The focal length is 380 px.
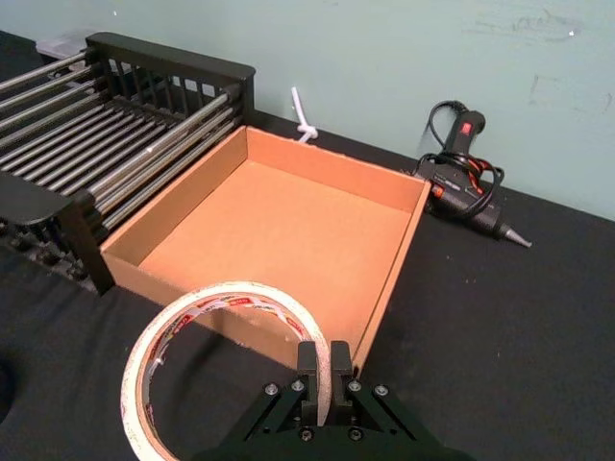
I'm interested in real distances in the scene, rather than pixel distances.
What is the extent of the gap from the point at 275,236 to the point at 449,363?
0.172m

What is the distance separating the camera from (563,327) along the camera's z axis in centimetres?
28.7

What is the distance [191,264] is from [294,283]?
3.40 inches

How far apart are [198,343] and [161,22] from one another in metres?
0.447

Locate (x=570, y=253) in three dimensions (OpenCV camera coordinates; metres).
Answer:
(0.239, 0.016, 0.344)

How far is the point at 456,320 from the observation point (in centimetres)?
28.7

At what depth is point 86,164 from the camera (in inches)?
14.79

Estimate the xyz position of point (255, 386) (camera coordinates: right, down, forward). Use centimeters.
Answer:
(-3.5, 9.7, 24.4)

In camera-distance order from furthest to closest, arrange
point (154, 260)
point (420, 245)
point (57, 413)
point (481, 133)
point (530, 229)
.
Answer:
point (481, 133)
point (530, 229)
point (420, 245)
point (154, 260)
point (57, 413)

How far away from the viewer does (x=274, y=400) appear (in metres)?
0.147

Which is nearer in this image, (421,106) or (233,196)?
(233,196)

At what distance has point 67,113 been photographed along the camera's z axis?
424 millimetres

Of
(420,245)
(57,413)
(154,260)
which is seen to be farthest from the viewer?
(420,245)

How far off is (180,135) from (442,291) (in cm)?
25.3

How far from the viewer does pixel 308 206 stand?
14.51 inches

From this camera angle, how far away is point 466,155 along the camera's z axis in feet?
1.150

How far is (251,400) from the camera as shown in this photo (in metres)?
0.236

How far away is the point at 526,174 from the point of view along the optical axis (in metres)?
0.402

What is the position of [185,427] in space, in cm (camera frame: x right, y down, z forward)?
(-7.4, 11.4, 22.4)

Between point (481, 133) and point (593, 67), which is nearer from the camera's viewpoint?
point (593, 67)

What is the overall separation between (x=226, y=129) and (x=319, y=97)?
0.451ft

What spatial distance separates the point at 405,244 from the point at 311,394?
0.160 m

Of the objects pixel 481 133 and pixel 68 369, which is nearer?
pixel 68 369
